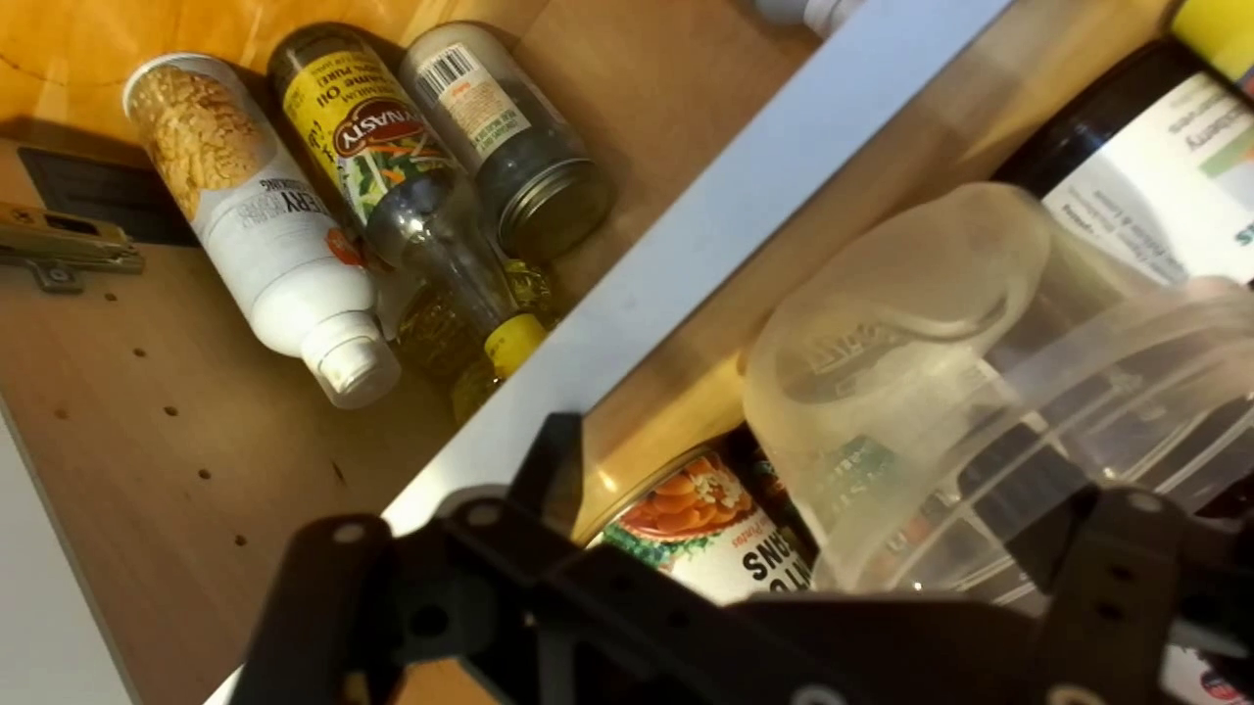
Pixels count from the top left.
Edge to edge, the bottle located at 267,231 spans 5.4 cm.
